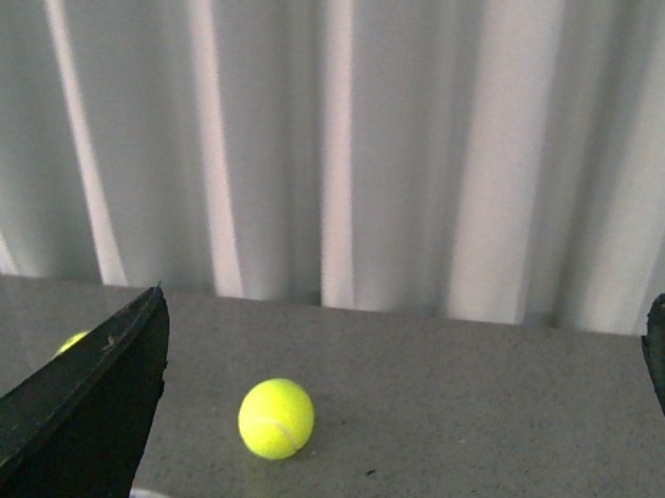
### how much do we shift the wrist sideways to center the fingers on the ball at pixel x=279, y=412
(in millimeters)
71 left

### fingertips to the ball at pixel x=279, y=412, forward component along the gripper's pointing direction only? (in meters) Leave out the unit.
0.252

